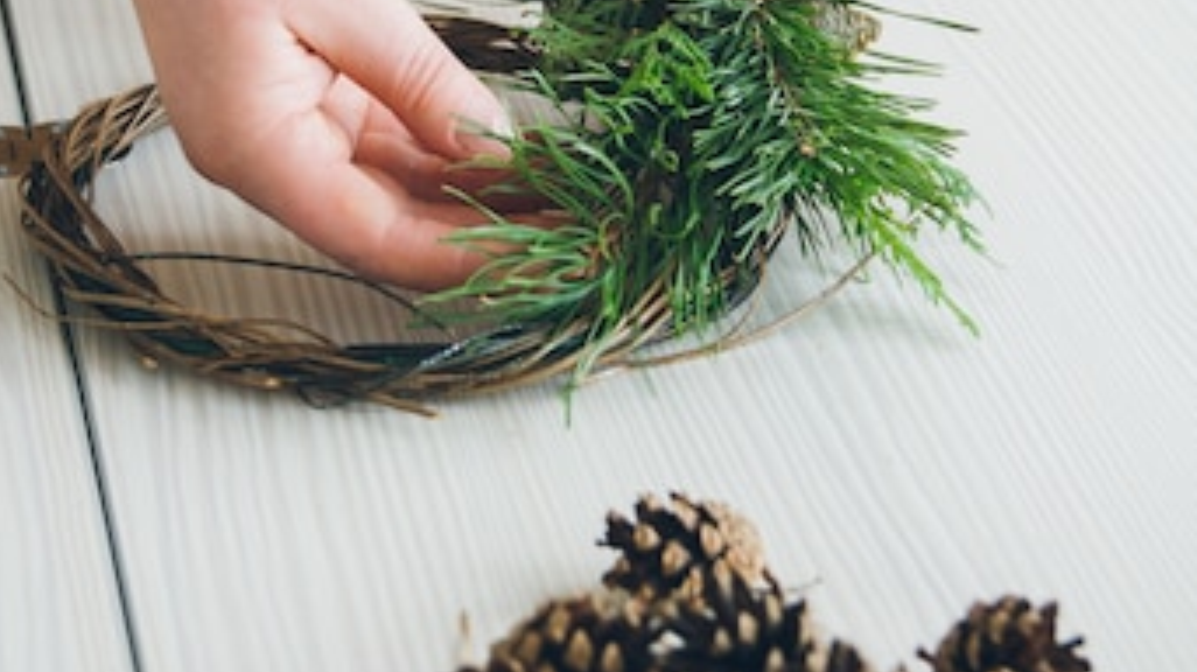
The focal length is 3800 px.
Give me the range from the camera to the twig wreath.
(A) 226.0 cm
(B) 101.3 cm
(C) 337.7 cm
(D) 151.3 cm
B
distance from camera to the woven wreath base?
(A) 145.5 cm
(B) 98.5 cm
B
